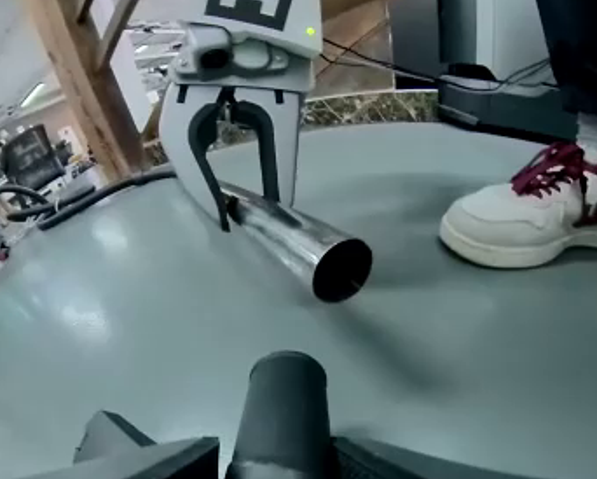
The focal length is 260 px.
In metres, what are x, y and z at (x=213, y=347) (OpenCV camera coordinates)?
(-0.076, 0.094, 0.213)

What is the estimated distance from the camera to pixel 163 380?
188 mm

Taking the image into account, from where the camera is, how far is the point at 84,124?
3.005 feet

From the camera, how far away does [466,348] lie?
175 mm

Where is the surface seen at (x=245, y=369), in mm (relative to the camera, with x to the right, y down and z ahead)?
(-42, 102, 188)

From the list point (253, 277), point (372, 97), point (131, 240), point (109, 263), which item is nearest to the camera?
point (253, 277)

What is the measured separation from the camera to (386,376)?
167mm

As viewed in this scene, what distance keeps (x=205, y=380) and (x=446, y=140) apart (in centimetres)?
76.2

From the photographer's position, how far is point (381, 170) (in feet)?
1.683

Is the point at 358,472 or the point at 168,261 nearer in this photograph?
the point at 358,472

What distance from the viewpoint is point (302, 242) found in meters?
0.124

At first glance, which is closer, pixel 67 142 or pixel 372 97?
pixel 372 97

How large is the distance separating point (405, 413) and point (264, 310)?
15.3 cm

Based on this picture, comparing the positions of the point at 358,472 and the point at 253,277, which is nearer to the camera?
the point at 358,472

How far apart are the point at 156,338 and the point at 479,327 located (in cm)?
30.2

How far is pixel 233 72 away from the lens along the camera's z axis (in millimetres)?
190

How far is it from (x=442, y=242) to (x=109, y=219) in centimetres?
76.3

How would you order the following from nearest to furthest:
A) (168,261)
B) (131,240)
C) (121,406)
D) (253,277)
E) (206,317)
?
(121,406)
(206,317)
(253,277)
(168,261)
(131,240)

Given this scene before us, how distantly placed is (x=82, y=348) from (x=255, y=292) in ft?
0.733

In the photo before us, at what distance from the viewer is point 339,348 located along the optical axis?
19.4cm

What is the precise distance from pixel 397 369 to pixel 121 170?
1.243 metres

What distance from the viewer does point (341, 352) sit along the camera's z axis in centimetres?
19.1

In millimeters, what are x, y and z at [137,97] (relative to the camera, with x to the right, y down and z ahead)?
(-2112, -2078, 3236)
